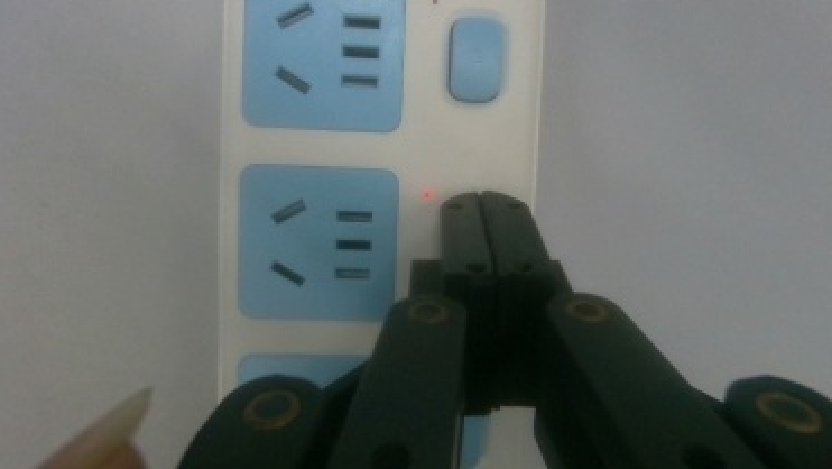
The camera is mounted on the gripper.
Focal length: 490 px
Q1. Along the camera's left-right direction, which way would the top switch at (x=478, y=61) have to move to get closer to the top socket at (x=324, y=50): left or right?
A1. left

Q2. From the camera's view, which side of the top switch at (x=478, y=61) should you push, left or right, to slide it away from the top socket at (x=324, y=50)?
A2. left

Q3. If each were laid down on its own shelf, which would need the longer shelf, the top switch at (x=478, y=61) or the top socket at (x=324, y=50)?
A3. the top socket

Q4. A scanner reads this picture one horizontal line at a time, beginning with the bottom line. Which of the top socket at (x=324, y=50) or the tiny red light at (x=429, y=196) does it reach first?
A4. the tiny red light

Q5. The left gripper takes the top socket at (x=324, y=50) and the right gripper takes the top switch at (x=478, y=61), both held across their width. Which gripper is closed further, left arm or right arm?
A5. right arm

